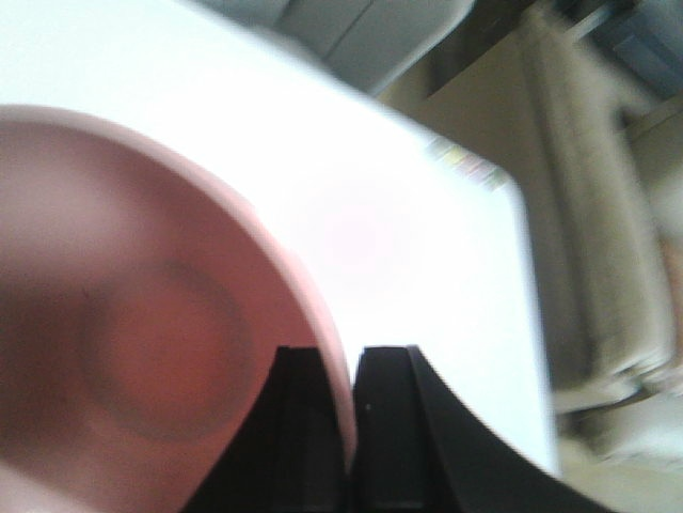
how far away is the surface at (531, 416) from the camera in this shot
Give it in mm. Tell me briefly. About 651 mm.
what depth is the surface at (536, 360) at
Give it in mm. Tell me briefly. Roughly 701 mm.
Which of the surface at (270, 409) and the surface at (165, 90) is the camera farther from? Answer in a sentence. The surface at (165, 90) is deeper.
